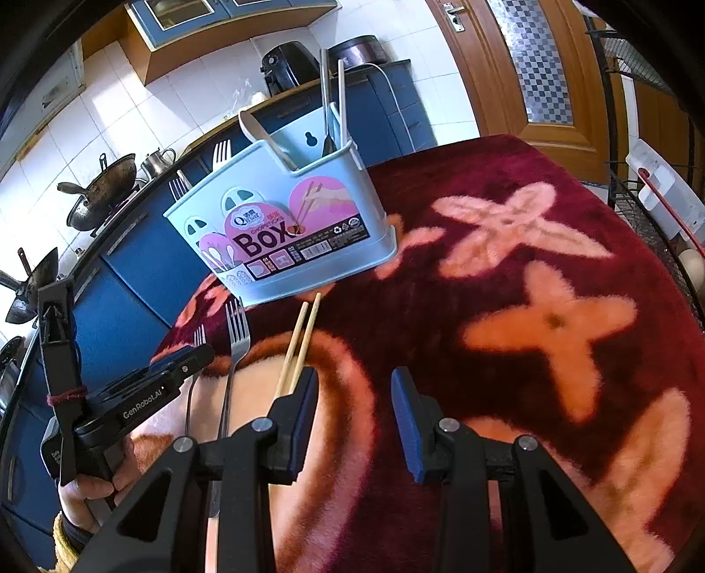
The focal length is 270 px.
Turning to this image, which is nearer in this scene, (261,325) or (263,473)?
(263,473)

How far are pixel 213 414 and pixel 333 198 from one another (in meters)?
0.20

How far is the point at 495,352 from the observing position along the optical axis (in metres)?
0.13

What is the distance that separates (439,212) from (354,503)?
25.6 cm

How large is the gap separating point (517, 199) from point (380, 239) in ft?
0.48

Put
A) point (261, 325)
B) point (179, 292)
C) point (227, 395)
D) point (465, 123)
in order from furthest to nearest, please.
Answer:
point (465, 123) → point (179, 292) → point (261, 325) → point (227, 395)

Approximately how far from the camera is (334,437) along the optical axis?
0.444 feet

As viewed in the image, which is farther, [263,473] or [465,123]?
[465,123]

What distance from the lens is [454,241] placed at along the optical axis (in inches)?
8.38

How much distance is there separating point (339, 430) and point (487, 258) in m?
0.16

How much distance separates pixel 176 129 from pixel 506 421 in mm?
1409

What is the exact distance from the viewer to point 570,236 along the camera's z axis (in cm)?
15.7

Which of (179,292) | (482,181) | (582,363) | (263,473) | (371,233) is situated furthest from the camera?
(179,292)

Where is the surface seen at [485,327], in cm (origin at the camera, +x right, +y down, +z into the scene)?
(7.5, 1.2, 14.0)

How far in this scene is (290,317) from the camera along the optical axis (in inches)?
9.10

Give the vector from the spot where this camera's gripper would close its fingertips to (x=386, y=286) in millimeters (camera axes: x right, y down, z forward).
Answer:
(24, -52, 78)

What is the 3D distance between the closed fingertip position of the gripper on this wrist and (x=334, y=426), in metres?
0.03

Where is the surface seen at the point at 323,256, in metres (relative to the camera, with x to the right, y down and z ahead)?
(-0.027, -0.044, 0.235)

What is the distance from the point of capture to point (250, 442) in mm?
68

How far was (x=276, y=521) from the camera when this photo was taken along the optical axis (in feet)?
0.36

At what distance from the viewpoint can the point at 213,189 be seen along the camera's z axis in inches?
7.38

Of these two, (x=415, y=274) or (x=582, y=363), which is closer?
(x=582, y=363)

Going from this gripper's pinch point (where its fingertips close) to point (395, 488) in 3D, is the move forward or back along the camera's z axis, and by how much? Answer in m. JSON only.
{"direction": "back", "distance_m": 0.025}

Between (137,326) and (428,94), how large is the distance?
169.5 cm

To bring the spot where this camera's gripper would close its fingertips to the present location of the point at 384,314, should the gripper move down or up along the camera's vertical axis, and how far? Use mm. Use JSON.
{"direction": "up", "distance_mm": 31}

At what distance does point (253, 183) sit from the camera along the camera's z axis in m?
0.18

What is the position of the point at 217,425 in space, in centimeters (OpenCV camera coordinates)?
(-10.5, 9.1, 17.5)
